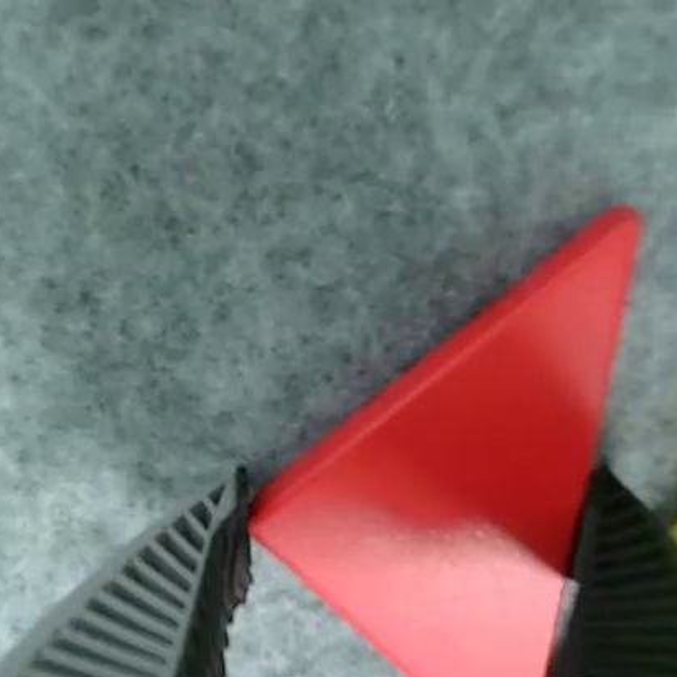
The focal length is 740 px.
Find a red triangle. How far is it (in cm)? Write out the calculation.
Location: (427, 518)
Edge pixels: (328, 435), (584, 491)
Size in the image = √((584 − 328)² + (491 − 435)²) = 262 px
True size ≈ 4.4 cm
Distance = focal length × true size / size in the image = 740 × 4.4 / 262 = 12.4 cm
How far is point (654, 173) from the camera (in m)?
0.118
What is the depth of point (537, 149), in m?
0.117
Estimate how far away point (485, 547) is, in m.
0.128
